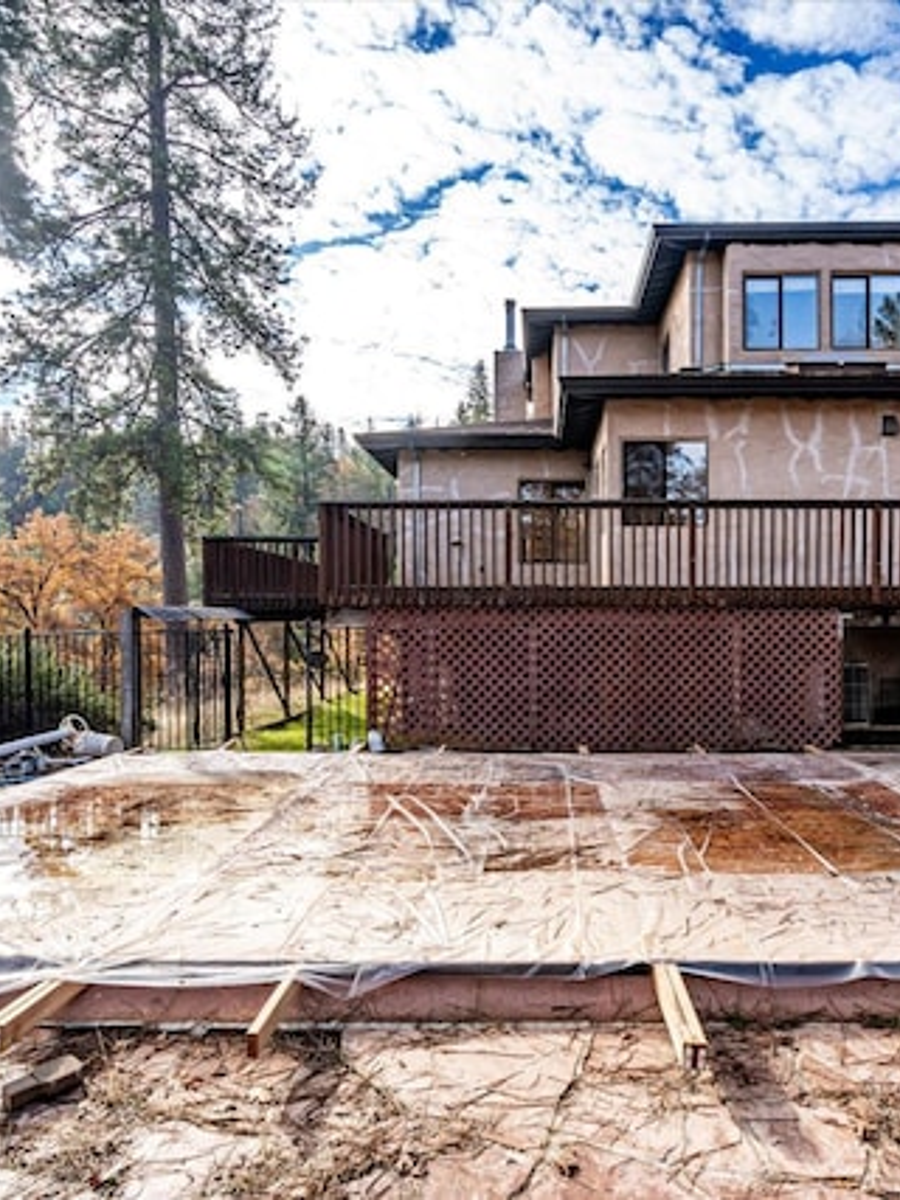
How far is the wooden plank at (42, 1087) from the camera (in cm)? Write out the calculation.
Endpoints: (0, 1101), (84, 1066)
True size ≈ 32.7 cm
Apparent size = √((84 − 0)² + (1101 − 1066)²) = 91 px
Focal length ≈ 740 px
Depth = focal length × true size ÷ apparent size = 740 × 32.7 ÷ 91 = 265.9 cm
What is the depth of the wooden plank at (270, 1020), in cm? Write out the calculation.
Endpoints: (295, 973), (249, 1054)
True size ≈ 35.2 cm
Apparent size = √((295 − 249)² + (1054 − 973)²) = 93 px
Depth = focal length × true size ÷ apparent size = 740 × 35.2 ÷ 93 = 280.1 cm
